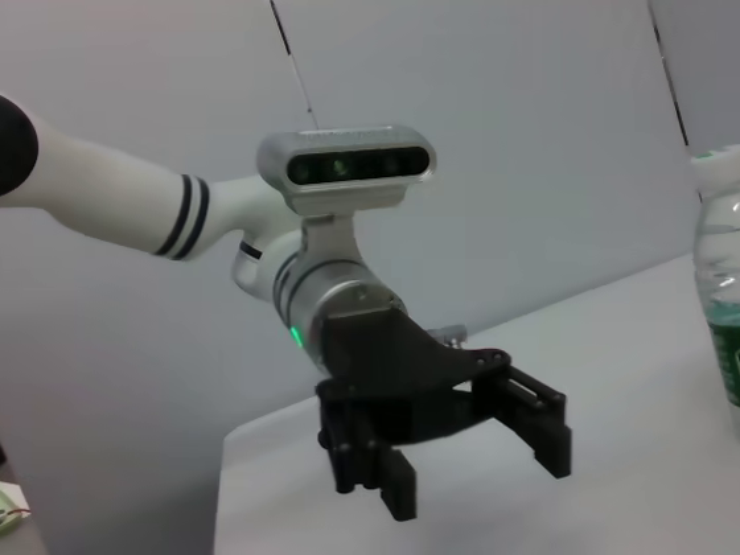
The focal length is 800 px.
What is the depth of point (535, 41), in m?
0.903
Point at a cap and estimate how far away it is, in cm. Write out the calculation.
Pixel: (720, 168)
Opposite edges: (716, 149), (727, 185)
Size in the image = √((727 − 716)² + (185 − 149)²) = 38 px
Real size ≈ 2.2 cm
Distance = focal length × real size ÷ size in the image = 800 × 2.2 ÷ 38 = 46.3 cm
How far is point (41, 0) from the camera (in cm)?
79.7
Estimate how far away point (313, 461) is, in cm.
70.1
